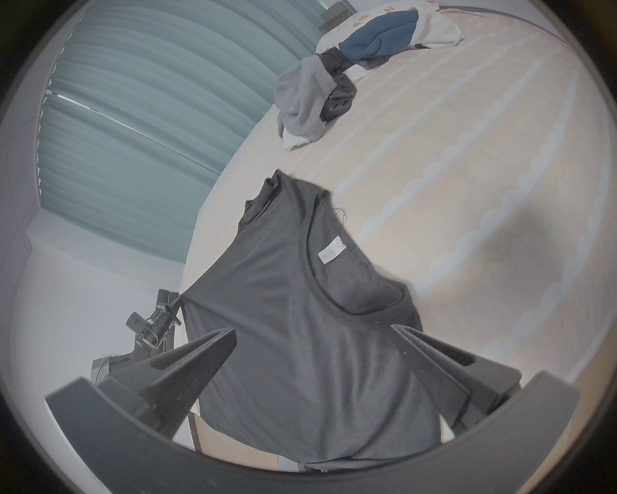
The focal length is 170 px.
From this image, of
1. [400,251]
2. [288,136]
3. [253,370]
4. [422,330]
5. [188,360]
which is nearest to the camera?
[188,360]

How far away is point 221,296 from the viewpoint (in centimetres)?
35.1

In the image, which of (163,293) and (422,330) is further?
(163,293)

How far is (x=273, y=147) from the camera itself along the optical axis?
18.23 inches

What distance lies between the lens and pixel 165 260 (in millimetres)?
2026

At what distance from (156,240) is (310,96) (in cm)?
250.2

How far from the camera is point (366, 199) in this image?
18.2cm

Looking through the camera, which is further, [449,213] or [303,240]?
[303,240]

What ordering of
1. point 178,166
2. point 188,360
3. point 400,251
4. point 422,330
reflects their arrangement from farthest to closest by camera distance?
point 178,166 → point 400,251 → point 422,330 → point 188,360

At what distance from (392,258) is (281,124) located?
441mm

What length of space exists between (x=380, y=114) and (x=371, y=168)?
112mm

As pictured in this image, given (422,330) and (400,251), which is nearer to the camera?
(422,330)

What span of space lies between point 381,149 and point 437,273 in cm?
16.5

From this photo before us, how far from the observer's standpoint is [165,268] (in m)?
1.978

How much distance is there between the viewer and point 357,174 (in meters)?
0.202

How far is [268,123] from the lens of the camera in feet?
2.282

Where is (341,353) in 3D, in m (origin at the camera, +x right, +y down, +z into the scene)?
(0.032, 0.100, 0.140)

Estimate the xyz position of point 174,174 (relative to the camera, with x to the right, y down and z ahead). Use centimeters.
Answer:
(-127.7, -69.2, 123.9)

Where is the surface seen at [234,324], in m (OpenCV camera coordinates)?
(-0.138, 0.144, 0.279)

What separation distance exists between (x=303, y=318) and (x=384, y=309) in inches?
3.66

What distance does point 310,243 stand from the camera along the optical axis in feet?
0.698

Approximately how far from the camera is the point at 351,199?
198 mm

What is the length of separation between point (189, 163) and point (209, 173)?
21.0 cm
